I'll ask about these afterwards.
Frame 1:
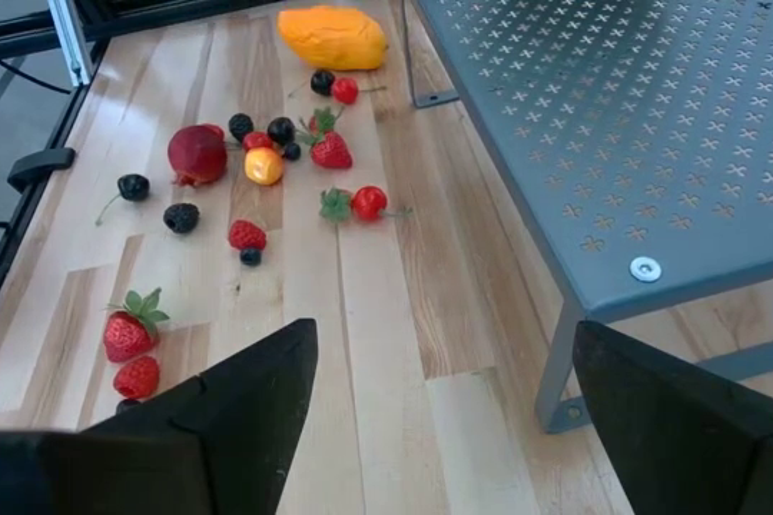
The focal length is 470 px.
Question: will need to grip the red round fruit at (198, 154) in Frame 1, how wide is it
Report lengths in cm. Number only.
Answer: 4.6

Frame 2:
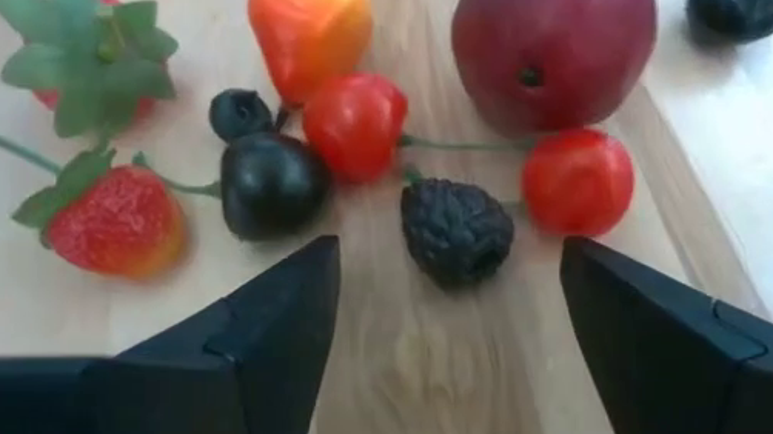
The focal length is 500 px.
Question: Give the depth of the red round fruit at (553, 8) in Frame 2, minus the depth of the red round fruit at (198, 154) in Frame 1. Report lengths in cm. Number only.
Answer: -27.7

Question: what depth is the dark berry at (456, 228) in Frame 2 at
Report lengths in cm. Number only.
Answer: 10.6

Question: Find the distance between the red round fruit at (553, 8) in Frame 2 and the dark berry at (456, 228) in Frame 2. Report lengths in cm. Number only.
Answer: 5.1

